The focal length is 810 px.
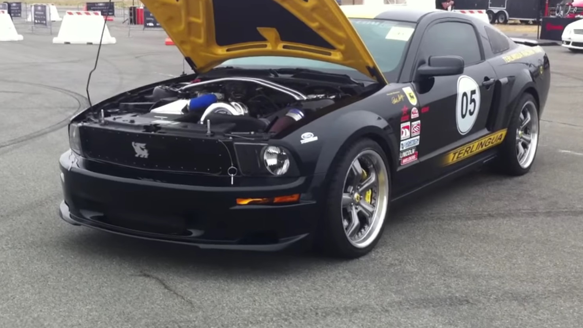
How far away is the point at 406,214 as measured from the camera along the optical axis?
18.4 ft

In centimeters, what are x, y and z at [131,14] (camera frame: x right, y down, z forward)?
(-632, -591, 3219)

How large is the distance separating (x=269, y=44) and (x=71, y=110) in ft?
17.2

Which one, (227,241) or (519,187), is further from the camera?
(519,187)

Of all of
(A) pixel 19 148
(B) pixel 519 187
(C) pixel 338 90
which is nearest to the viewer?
(C) pixel 338 90

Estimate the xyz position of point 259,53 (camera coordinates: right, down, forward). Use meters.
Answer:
(-0.23, -0.77, 5.69)

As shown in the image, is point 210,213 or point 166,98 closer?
point 210,213

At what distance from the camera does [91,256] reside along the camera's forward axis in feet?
15.4

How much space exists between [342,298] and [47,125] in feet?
19.4

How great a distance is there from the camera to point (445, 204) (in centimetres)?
589

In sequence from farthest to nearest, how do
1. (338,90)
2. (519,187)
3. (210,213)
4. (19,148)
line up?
(19,148), (519,187), (338,90), (210,213)

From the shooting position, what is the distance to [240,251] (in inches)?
186

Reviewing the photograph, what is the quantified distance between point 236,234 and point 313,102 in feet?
3.22

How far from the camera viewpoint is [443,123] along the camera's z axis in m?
5.48

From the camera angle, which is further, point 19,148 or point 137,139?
point 19,148

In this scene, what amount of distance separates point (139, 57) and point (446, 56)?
1361 centimetres

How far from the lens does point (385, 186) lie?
193 inches

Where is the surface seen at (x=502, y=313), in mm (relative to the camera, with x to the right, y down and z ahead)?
(999, 710, 3849)

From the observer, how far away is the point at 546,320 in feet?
12.4

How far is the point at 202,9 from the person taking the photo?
551 centimetres

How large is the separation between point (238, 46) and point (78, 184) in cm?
169

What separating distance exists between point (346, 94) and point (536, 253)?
57.9 inches

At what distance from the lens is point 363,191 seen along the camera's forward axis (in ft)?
15.7
